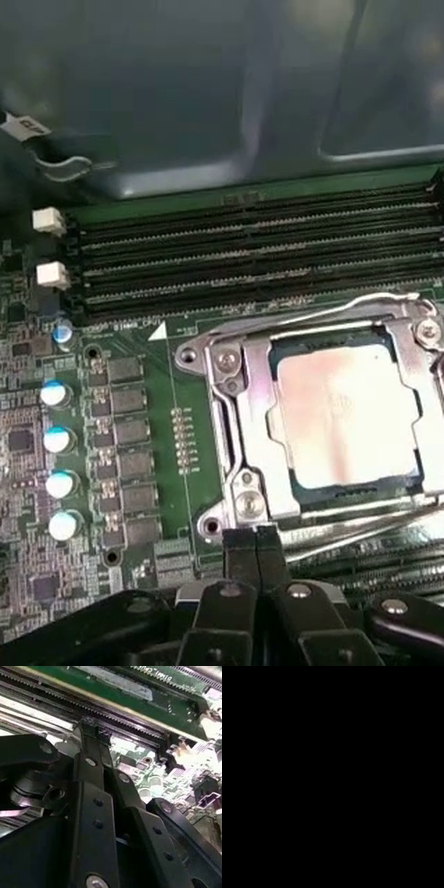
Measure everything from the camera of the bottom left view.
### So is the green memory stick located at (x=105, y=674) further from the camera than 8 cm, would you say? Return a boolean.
true

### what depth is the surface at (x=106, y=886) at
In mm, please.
The depth is 65 mm.

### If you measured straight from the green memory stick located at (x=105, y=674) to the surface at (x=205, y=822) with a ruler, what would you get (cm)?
Straight line: 13.2 cm.

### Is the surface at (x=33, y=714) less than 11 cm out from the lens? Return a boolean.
false

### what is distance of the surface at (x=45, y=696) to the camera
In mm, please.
Depth: 147 mm.

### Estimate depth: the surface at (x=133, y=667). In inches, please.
The surface at (x=133, y=667) sits about 5.4 in away.

